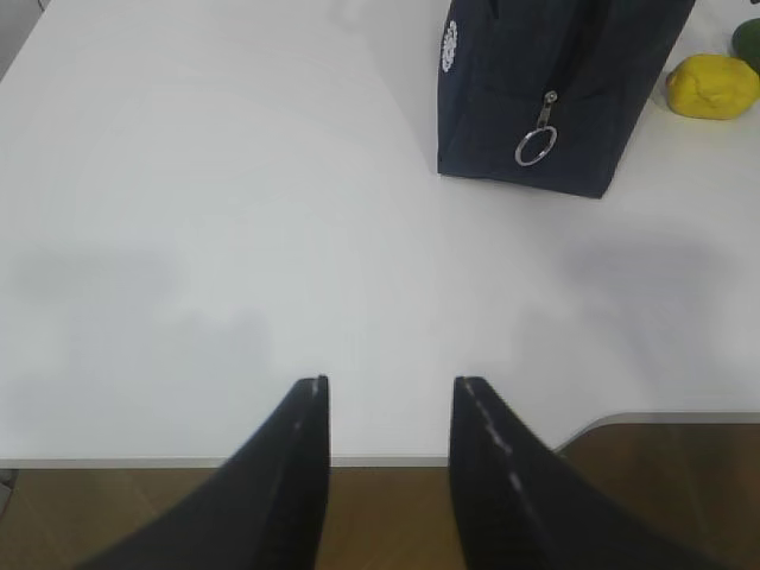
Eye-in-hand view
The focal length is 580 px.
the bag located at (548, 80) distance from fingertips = 20cm
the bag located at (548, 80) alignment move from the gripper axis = right by 7cm, then up by 6cm
